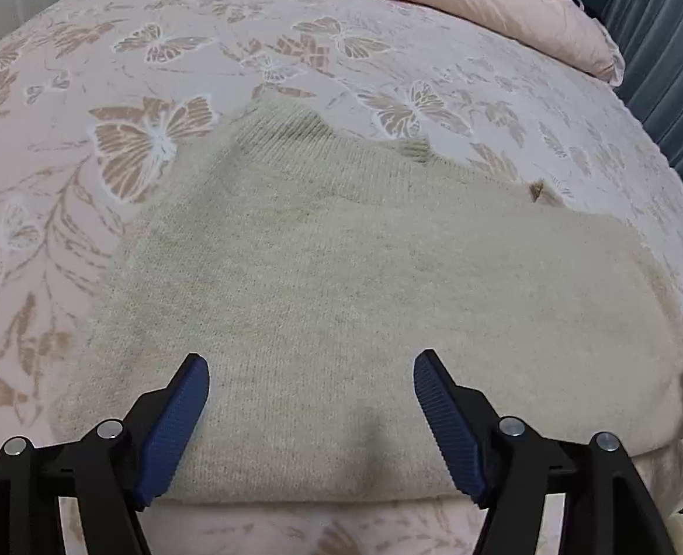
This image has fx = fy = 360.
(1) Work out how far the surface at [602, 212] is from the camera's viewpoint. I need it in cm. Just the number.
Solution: 39.2
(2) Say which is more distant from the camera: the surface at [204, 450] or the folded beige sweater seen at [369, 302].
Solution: folded beige sweater seen at [369, 302]
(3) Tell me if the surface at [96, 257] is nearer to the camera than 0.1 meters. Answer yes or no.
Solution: No.
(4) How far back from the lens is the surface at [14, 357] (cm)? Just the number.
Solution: 13.3
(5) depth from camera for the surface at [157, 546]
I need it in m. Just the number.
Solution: 0.116
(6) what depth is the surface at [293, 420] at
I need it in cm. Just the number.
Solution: 14.4
